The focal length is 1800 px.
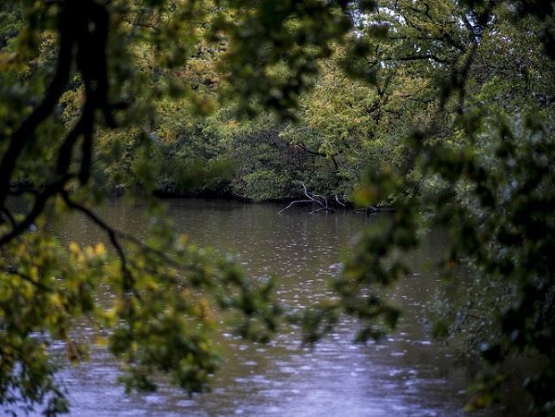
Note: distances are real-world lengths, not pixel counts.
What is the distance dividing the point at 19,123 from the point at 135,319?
2.25m

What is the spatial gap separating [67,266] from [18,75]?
14144 mm

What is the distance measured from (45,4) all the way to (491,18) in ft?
158

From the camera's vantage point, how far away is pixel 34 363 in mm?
14583

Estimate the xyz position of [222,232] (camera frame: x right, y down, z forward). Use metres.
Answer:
(-2.09, 0.89, 67.86)

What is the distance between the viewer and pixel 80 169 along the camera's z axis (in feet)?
32.6

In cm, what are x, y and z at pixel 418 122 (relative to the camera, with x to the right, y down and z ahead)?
(511, -312, 6503)

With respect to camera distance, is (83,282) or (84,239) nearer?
(83,282)

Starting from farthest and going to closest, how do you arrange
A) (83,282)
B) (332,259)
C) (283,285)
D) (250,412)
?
(332,259) > (283,285) > (250,412) > (83,282)

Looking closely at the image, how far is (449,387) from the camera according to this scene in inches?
993

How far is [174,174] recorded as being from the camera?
10.5 meters

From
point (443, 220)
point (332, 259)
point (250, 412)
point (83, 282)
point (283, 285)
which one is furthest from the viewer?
point (332, 259)

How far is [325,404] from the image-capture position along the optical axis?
2425 cm

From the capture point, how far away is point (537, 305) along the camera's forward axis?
17.4m

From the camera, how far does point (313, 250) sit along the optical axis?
190 ft

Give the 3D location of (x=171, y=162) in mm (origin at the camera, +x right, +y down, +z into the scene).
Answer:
(-616, -267, 10403)

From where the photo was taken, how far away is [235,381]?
26.1 m

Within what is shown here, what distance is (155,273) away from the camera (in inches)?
485

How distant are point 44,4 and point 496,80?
112 feet

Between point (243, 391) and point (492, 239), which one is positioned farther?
point (243, 391)

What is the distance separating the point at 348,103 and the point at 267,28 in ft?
216

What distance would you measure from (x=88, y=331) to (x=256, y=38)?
2227 centimetres

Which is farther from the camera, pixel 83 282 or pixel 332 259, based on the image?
pixel 332 259
